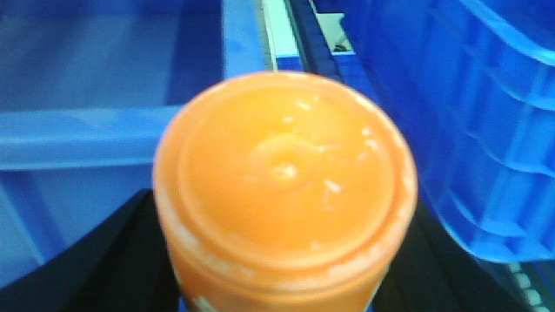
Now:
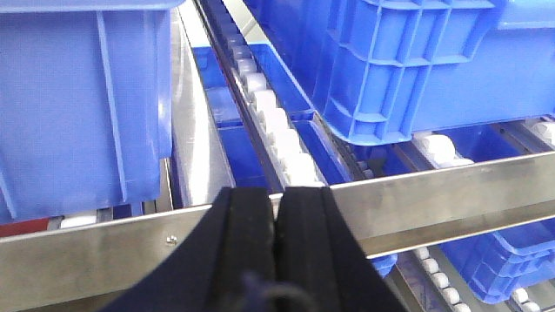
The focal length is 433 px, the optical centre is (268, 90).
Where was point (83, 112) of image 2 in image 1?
hidden
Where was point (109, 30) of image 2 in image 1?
hidden
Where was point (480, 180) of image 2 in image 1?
out of view
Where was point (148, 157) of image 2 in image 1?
hidden
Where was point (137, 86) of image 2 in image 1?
hidden
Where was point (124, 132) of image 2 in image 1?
hidden
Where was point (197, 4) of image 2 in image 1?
[294, 33]
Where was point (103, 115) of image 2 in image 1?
hidden
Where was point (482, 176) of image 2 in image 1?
out of view
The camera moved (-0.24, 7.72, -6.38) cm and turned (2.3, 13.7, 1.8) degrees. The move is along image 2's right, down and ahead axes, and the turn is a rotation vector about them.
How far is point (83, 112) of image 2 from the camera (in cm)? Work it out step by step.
Match in image 1: hidden, so can't triangulate
Depth ~ 25.2 cm
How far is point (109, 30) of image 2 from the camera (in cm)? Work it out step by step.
Match in image 1: hidden, so can't triangulate
Depth ~ 22.6 cm
